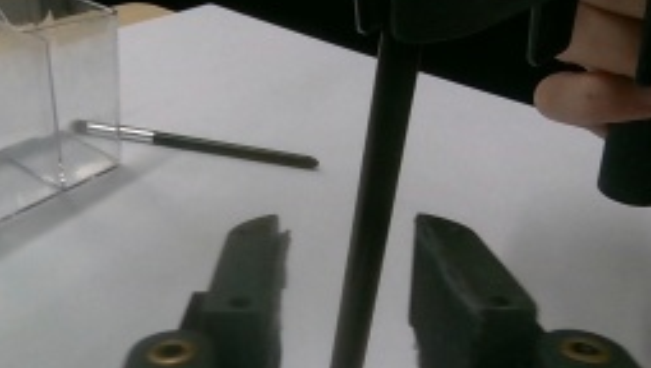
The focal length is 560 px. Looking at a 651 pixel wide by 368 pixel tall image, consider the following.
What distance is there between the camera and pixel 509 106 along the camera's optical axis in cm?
49.2

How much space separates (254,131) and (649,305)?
0.820ft

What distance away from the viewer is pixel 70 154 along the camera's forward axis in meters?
0.270

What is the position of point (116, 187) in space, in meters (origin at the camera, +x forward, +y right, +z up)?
(0.291, -0.112, -0.002)

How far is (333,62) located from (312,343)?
335 millimetres

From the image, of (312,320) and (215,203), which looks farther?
(215,203)

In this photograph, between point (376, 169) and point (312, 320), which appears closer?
point (376, 169)

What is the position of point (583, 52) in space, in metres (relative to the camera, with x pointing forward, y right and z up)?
(0.173, 0.077, 0.039)

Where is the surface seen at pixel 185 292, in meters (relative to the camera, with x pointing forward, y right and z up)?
(0.235, -0.061, -0.047)

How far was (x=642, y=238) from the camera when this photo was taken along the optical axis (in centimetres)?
34.4

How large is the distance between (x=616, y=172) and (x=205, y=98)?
286 millimetres

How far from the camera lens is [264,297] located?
0.077 meters

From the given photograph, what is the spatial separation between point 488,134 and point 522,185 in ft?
0.232

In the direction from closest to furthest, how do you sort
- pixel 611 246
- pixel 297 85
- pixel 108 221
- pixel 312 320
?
1. pixel 312 320
2. pixel 108 221
3. pixel 611 246
4. pixel 297 85

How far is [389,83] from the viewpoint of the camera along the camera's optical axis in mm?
96

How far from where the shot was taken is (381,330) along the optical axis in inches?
9.37

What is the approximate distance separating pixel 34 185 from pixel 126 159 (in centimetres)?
6.5

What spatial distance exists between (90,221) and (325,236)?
0.117m

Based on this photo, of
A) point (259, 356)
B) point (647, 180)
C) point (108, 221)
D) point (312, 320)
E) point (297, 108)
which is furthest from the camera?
point (297, 108)

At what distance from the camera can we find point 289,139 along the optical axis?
371 millimetres

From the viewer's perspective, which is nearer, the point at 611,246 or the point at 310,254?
the point at 310,254

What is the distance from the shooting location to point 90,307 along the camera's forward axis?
0.715 ft

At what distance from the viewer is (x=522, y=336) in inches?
2.99
